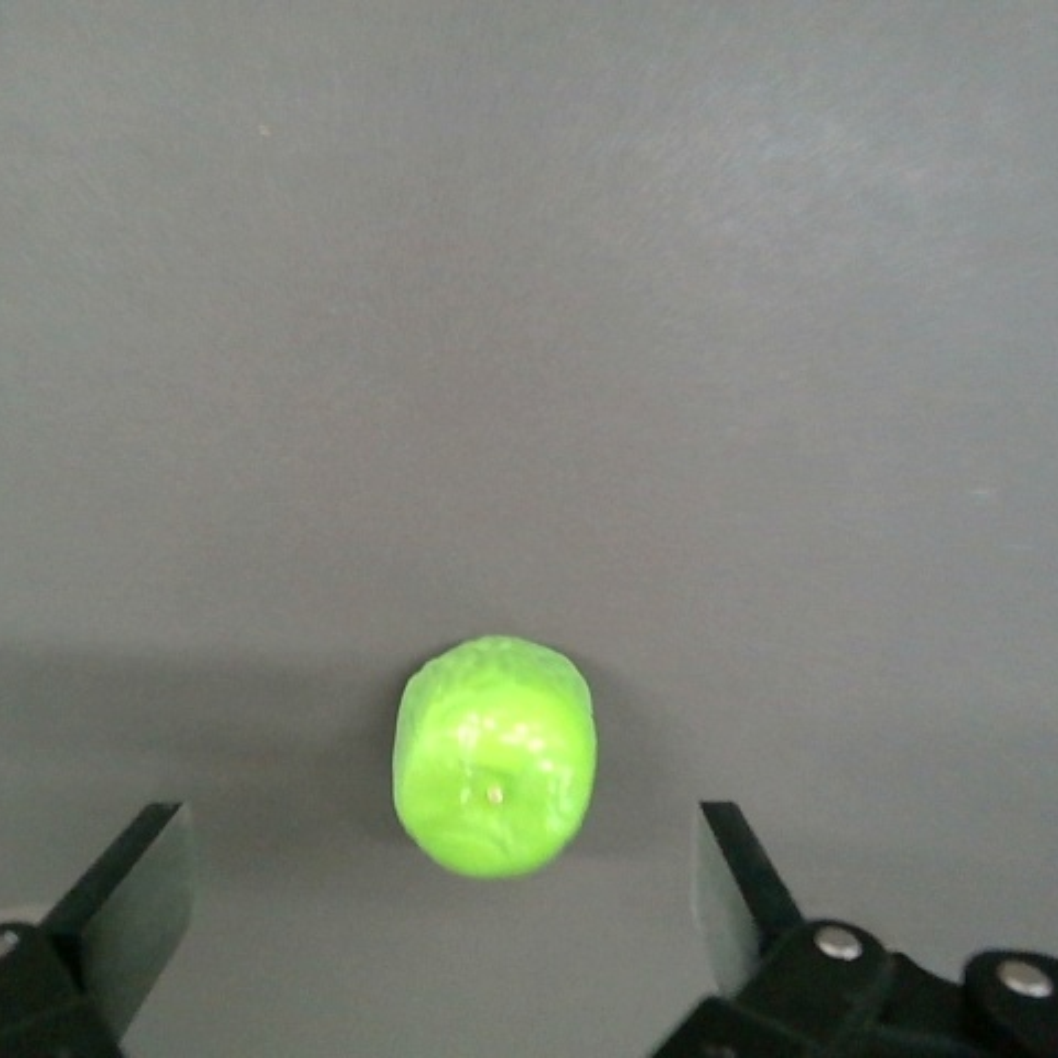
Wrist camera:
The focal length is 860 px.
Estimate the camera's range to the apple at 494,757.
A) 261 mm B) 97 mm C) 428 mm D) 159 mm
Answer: A)
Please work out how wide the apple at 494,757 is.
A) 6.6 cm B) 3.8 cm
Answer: A)
